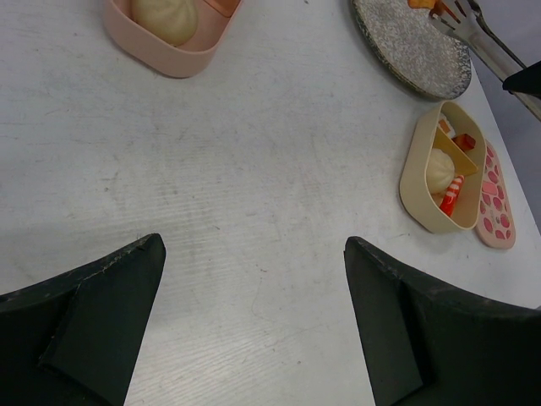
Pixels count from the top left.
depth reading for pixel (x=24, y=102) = 24.6 centimeters.
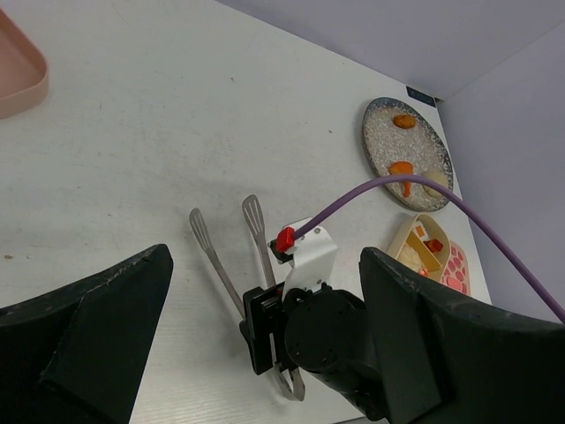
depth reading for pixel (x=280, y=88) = 63.2 centimeters.
